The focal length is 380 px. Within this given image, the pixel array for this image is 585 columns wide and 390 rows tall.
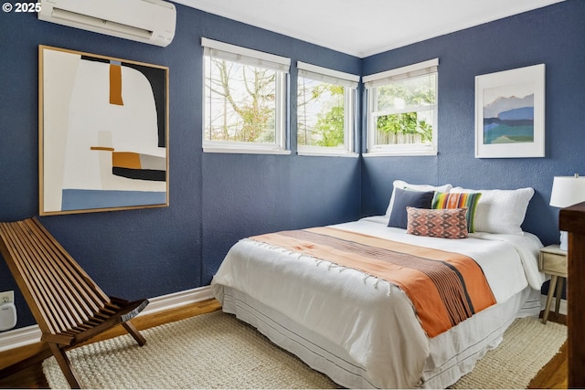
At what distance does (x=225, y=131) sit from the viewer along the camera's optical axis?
11.7ft

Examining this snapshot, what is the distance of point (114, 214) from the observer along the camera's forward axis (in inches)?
114

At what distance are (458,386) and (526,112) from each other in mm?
2397

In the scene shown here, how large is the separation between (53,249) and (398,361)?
2.14 meters

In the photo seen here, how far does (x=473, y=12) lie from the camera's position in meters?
3.39

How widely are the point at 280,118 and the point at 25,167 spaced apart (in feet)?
7.46

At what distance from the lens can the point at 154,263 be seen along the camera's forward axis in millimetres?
3094

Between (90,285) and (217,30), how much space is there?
7.70 ft

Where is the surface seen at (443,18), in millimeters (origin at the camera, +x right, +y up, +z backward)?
(1414, 1649, -3539)

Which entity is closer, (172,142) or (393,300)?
(393,300)

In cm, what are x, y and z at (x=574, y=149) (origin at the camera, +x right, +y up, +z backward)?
(223, 36, -300)

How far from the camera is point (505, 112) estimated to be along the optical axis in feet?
11.1

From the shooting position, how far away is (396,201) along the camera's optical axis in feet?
11.8

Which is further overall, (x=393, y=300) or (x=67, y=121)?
(x=67, y=121)

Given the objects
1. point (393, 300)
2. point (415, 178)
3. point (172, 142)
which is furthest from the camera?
point (415, 178)

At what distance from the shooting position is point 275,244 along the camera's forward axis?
2.76 meters

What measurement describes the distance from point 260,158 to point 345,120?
143cm

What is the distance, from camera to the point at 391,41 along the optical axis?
4152 millimetres

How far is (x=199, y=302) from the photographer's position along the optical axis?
130 inches

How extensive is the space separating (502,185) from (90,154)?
135 inches

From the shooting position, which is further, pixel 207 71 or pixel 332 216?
pixel 332 216

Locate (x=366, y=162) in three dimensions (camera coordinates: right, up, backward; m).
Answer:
(0.90, 0.40, -4.65)

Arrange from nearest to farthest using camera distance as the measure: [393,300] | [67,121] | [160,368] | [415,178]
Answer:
[393,300]
[160,368]
[67,121]
[415,178]
